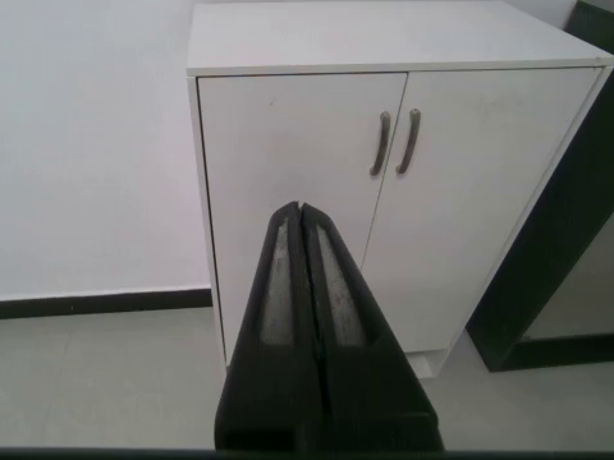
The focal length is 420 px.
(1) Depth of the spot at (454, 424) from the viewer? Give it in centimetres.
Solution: I'd say 99.4 centimetres.
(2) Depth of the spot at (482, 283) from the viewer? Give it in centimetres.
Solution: I'd say 80.5 centimetres.
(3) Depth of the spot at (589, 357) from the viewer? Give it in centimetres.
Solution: I'd say 115.4 centimetres.
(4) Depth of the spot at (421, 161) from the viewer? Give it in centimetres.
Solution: I'd say 58.9 centimetres.
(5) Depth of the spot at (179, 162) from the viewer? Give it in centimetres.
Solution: I'd say 82.8 centimetres.
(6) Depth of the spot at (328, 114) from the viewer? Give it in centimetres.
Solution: I'd say 50.7 centimetres.
